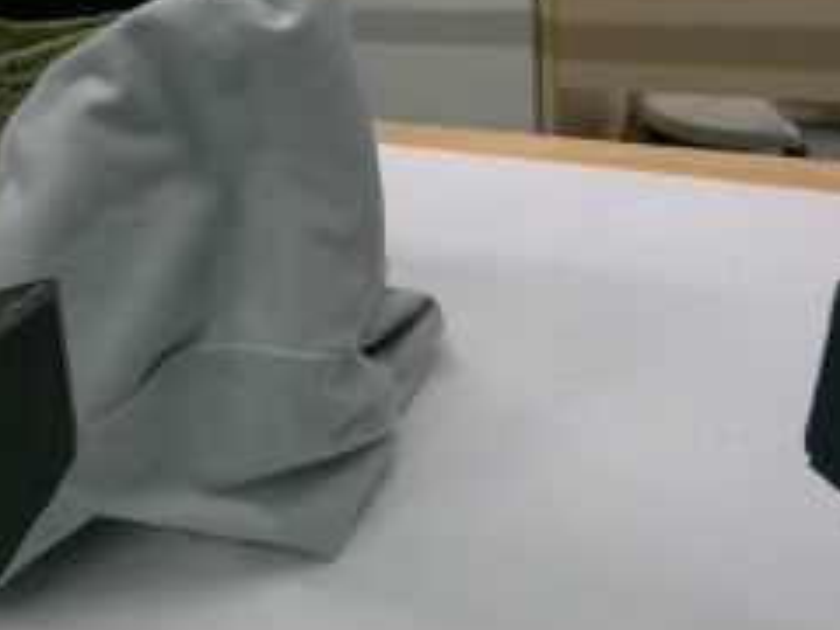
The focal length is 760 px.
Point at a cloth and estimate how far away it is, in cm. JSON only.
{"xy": [187, 187], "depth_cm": 23.5}
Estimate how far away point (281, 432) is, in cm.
24.7
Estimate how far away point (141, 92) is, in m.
0.223
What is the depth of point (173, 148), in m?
0.232
